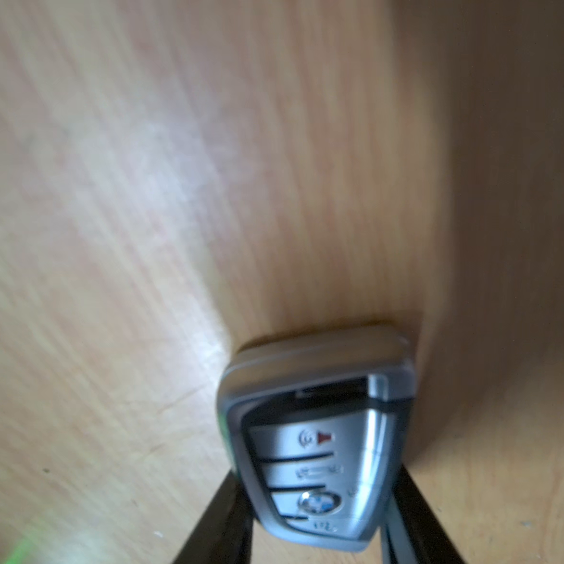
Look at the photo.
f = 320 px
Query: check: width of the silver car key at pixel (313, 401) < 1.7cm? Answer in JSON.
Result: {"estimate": false}
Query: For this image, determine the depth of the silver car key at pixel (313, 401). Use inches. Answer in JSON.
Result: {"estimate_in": 2.5}
